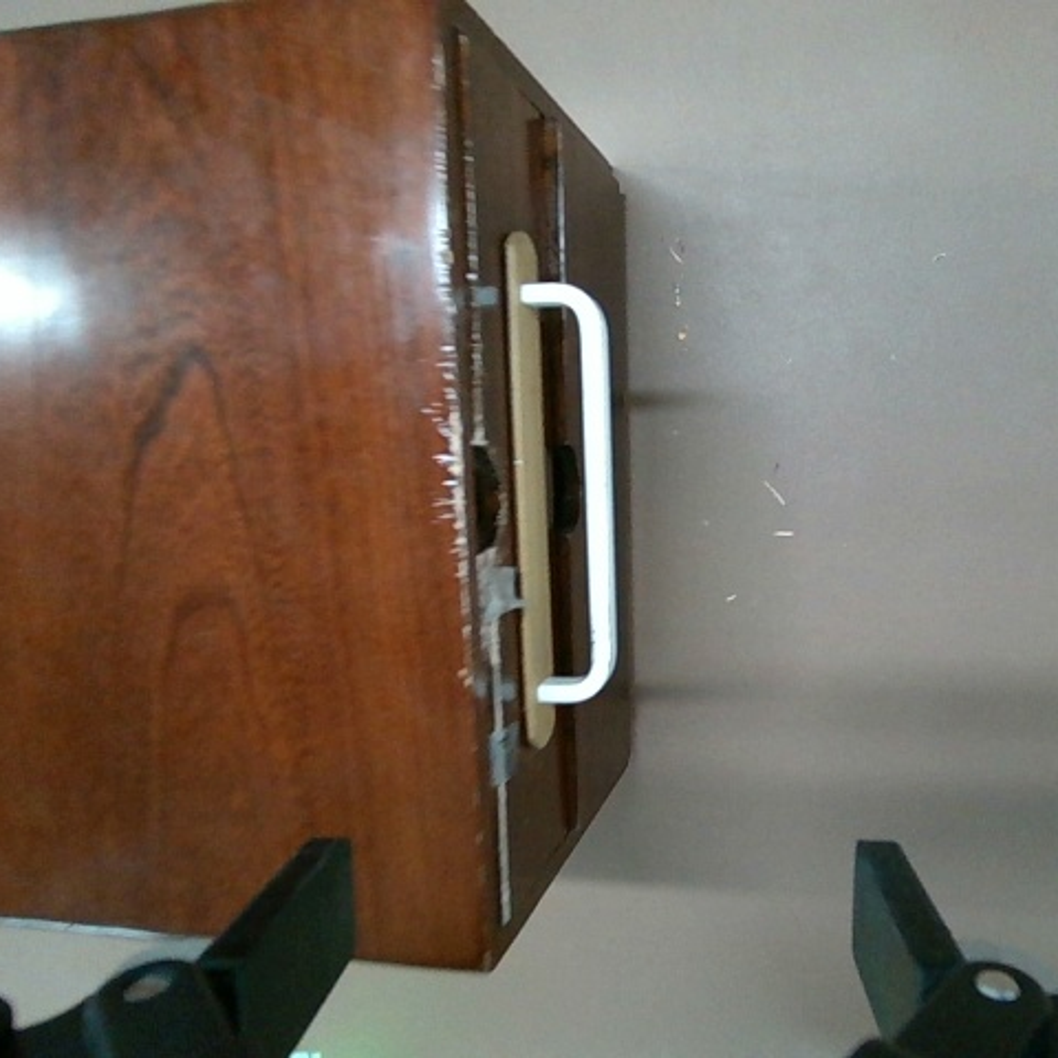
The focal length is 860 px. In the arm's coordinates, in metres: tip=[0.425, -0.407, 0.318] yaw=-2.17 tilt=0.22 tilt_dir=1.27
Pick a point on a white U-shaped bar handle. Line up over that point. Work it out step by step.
White U-shaped bar handle: at (543, 296)
Spot straight below the gripper: (765, 560)
Offset right in the picture: about -0.069 m
Offset up in the picture: about 0.128 m
Picture right, in the arm's axes = (cos(yaw), sin(yaw)) = (cos(-2.17), sin(-2.17)) = (-0.564, -0.826)
Picture up, in the arm's axes = (-sin(yaw), cos(yaw)) = (0.826, -0.564)
Move = offset right * picture right + offset up * picture up = -0.069 * (-0.564, -0.826) + 0.128 * (0.826, -0.564) = (0.145, -0.015) m
Goal = tip + move = (0.425, -0.407) + (0.145, -0.015) = (0.570, -0.422) m
Length of the move = sqrt(0.145^2 + (-0.015)^2) = 0.146 m
Lined up before the move (within 0.02 m)? 0.146 >= 0.02, so no
